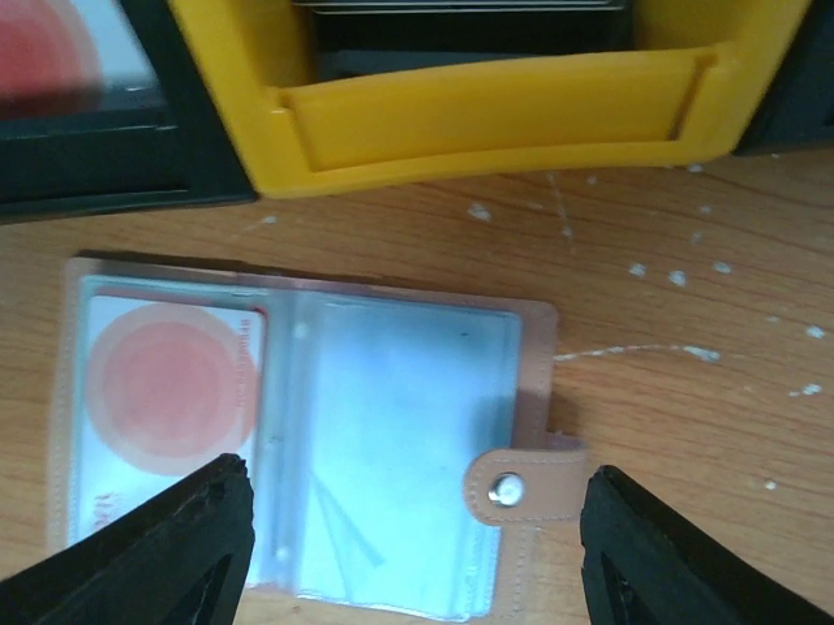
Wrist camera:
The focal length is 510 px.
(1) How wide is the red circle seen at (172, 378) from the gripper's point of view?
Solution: 5 cm.
